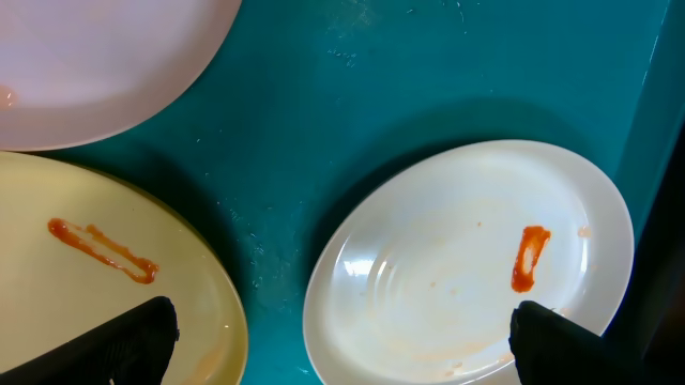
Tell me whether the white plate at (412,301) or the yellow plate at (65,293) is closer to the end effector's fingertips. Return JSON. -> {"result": "white plate"}
